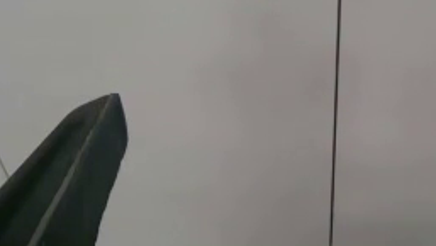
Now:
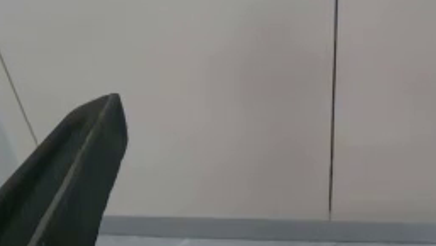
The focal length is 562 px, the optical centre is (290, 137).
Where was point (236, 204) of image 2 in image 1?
[229, 245]
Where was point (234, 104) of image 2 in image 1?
[226, 143]
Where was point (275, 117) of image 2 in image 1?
[270, 157]
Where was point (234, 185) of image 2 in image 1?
[227, 226]
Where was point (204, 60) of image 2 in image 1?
[191, 97]
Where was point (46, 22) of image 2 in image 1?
[15, 57]
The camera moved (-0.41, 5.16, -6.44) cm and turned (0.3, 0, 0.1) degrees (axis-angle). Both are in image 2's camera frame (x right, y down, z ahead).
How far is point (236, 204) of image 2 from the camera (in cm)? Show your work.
In image 1: (229, 245)
Lens distortion: small
Corrected for the turn = (229, 245) rotated by (-0.3, 0, -0.1) degrees = (229, 248)
Disparity in y = 248 - 204 = 44 px
Pixels from centre = 248 - 137 = 111 px
Depth = (focal length × move down - pixels from centre × move ahead) / disparity = (562 × 5.16 - 111 × (-6.44)) / 44 = (2899.92 - (-714.84)) / 44 = 3614.76 / 44 = 82.2 cm
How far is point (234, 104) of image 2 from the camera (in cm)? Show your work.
In image 1: (226, 143)
Lens distortion: small
Corrected for the turn = (226, 143) rotated by (-0.3, 0, -0.1) degrees = (226, 146)
Disparity in y = 146 - 104 = 42 px
Pixels from centre = 146 - 137 = 9 px
Depth = (focal length × move down - pixels from centre × move ahead) / disparity = (562 × 5.16 - 9 × (-6.44)) / 42 = (2899.92 - (-57.96)) / 42 = 2957.88 / 42 = 70.4 cm
